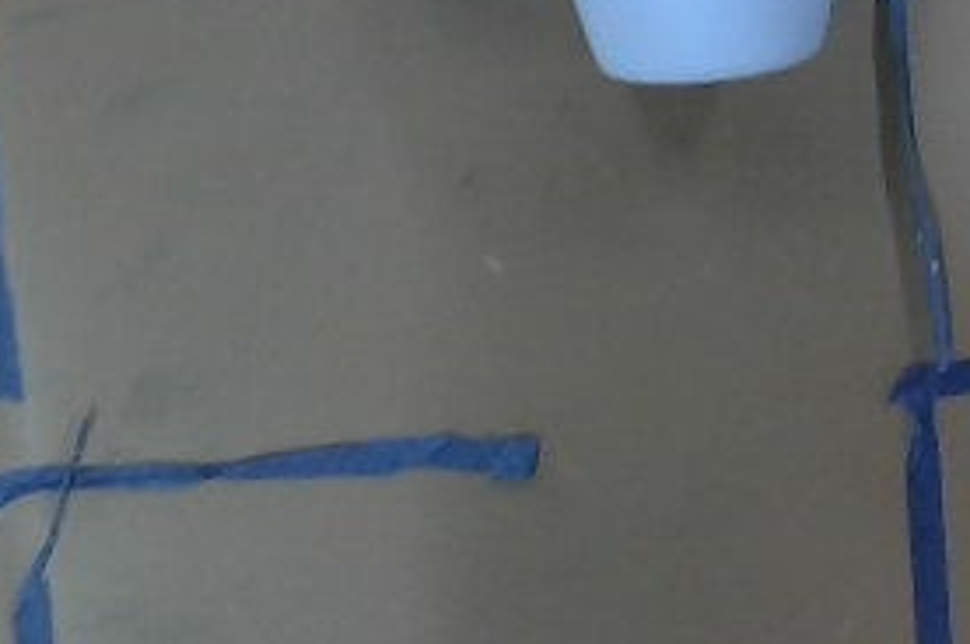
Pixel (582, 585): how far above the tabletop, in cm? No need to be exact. Approximately 0 centimetres
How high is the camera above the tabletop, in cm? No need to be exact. Approximately 42 centimetres
